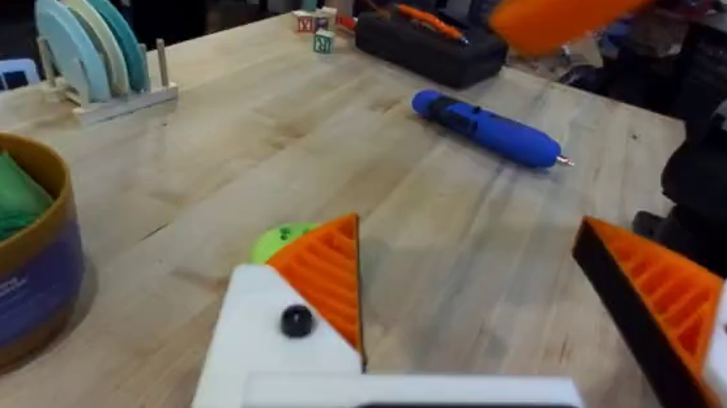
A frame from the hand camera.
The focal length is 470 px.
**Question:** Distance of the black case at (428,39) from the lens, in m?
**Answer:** 0.809 m.

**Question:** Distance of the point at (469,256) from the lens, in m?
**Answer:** 0.446 m.

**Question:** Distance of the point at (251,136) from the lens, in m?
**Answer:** 0.564 m.

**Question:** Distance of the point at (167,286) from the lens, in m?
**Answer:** 0.360 m.

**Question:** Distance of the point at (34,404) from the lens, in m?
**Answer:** 0.273 m.

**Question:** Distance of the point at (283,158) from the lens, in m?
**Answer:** 0.534 m.

